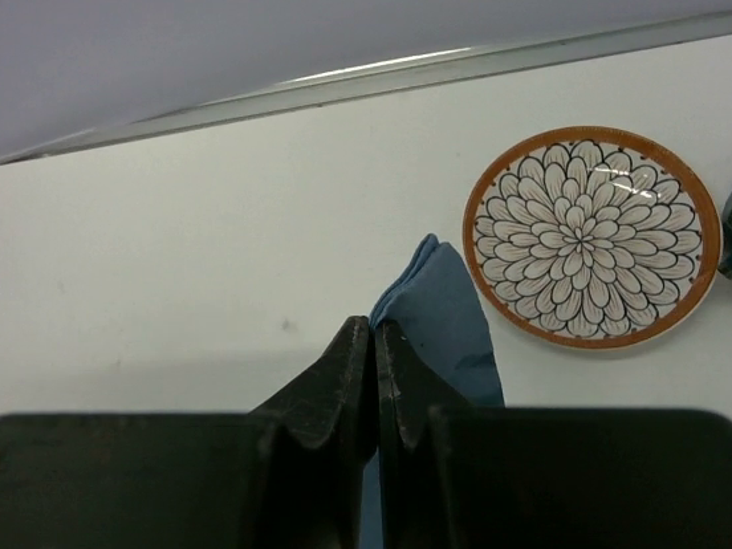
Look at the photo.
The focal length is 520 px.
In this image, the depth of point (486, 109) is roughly 54 centimeters.
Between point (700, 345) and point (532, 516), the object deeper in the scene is point (700, 345).
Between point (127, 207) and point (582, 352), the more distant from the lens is point (127, 207).
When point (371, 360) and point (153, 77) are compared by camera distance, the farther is point (153, 77).
